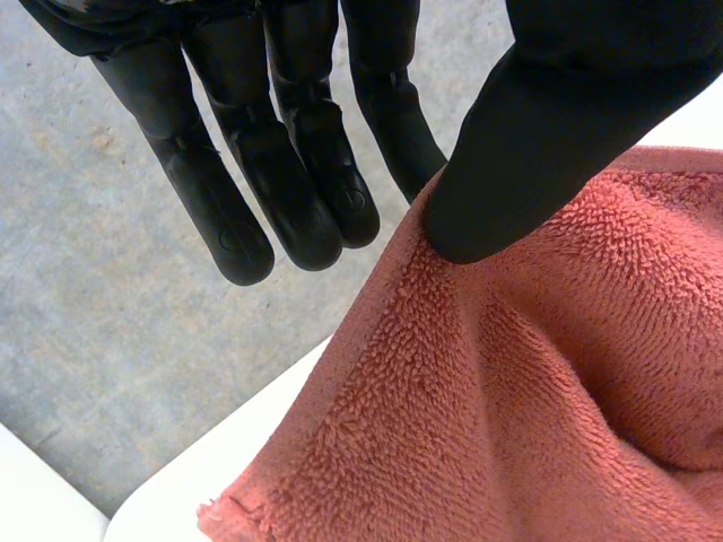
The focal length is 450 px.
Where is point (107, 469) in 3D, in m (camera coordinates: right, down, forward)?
(-0.361, 0.276, 0.623)

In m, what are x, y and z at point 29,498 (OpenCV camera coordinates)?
(-0.390, 0.263, 0.516)

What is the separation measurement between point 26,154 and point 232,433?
44.4 cm

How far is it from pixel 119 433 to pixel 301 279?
1.103ft

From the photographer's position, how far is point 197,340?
2.106 feet

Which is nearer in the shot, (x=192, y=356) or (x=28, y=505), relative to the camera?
(x=28, y=505)

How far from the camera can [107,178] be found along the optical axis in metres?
0.579

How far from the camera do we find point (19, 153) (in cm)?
54.4

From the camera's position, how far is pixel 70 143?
56.1 cm

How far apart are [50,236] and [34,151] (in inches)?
4.18

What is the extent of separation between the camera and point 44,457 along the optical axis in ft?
1.944

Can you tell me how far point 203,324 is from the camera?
643 millimetres

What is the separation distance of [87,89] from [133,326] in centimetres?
31.5

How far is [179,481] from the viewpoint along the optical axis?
0.578 meters

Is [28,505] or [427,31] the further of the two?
[427,31]

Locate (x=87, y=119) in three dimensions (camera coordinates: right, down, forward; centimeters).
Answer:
(-35.3, -20.0, 56.3)

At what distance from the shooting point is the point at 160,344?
626 millimetres

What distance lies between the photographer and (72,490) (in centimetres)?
58.9

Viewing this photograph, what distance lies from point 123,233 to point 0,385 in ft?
0.816

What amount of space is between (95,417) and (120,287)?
185 millimetres

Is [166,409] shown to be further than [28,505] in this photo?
Yes
